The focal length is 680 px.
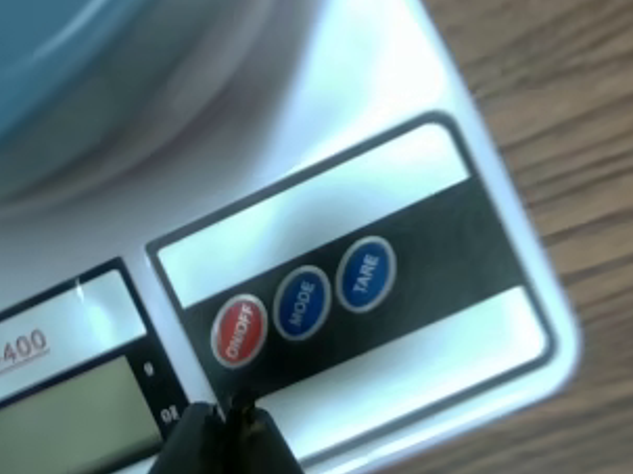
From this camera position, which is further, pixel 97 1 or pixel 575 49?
pixel 575 49

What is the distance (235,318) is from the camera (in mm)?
141

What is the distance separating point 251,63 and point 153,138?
26 millimetres

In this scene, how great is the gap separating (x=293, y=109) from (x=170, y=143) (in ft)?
0.087

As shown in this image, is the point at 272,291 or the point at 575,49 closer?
the point at 272,291

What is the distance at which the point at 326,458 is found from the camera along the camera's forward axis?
144mm

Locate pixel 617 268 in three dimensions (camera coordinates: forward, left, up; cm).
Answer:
(15.9, -6.6, -0.7)

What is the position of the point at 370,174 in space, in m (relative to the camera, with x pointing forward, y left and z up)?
(0.140, -0.011, 0.013)

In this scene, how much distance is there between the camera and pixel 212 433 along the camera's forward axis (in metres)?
0.083

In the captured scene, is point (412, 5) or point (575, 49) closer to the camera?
point (412, 5)

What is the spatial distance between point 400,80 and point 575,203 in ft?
0.169

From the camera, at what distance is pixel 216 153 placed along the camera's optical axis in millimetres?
139

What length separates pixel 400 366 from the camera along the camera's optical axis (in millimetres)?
143

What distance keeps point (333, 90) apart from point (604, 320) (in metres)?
0.079

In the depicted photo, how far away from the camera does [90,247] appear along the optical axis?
0.139 m

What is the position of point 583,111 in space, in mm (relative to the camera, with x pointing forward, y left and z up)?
(160, -60, 29)

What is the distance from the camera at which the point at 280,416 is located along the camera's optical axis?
0.143m

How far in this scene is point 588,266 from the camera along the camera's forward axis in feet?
0.521

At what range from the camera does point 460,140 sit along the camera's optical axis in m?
0.140

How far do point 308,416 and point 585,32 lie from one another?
0.351ft

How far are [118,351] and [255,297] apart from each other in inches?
1.24
